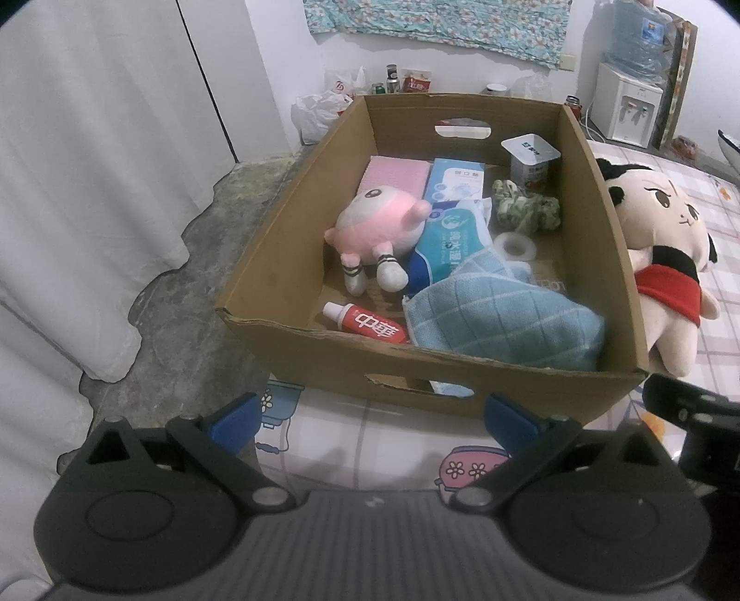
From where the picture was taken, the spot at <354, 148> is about 41.5 centimeters away.
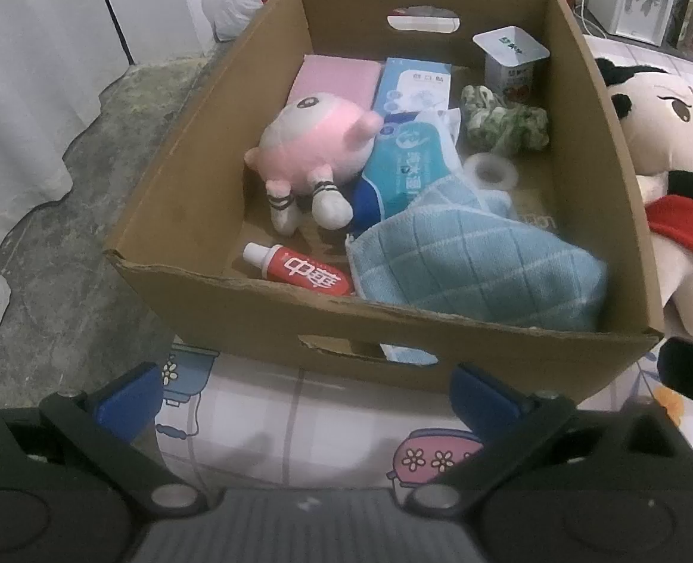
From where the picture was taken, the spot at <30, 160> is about 84.1 centimeters away.
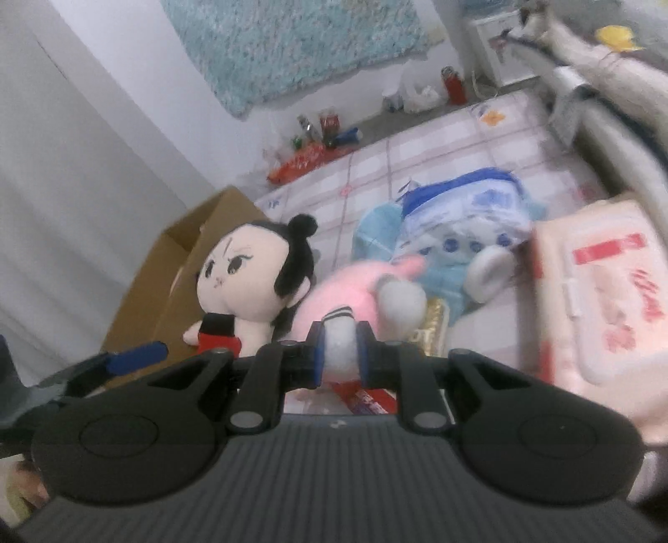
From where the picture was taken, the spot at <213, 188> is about 153.7 centimeters away.
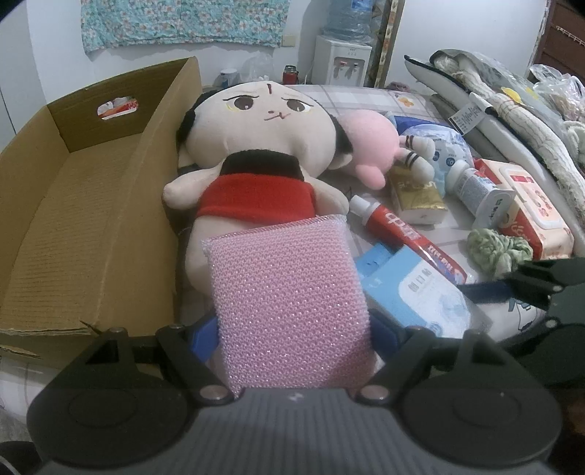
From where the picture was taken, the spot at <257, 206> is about 19.7 centimeters away.
